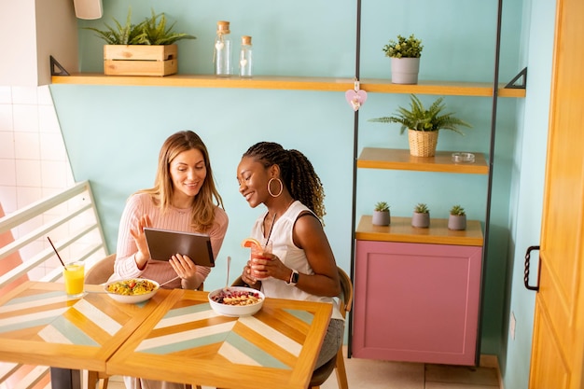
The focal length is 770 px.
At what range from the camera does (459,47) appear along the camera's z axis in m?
3.58

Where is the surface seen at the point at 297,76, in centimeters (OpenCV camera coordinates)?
(2, -57, 374)

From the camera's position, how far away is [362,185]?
3.79 meters

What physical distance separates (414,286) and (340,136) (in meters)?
0.81

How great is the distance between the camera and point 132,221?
118 inches

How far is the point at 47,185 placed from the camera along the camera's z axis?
4.10m

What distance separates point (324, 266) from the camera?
2766mm

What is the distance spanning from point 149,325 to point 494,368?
2099 millimetres

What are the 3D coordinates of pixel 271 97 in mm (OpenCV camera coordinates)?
(-103, -477, 3785)

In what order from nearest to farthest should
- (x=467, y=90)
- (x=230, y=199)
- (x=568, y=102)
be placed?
(x=568, y=102)
(x=467, y=90)
(x=230, y=199)

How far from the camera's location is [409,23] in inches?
141

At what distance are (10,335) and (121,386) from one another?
141 centimetres

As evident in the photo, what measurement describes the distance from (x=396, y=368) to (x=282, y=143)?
125 centimetres

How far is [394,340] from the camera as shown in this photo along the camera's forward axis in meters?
3.58

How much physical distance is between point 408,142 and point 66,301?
6.04 feet

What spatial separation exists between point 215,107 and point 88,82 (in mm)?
636

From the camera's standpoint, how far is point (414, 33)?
3.58 meters

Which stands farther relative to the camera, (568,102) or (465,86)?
(465,86)

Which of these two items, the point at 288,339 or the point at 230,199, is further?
the point at 230,199

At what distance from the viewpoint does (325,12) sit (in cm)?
365

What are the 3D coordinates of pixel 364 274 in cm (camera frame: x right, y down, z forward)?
(33, 37, 351)

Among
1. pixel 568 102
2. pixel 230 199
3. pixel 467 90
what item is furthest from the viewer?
pixel 230 199

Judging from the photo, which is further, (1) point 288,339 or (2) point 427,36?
(2) point 427,36
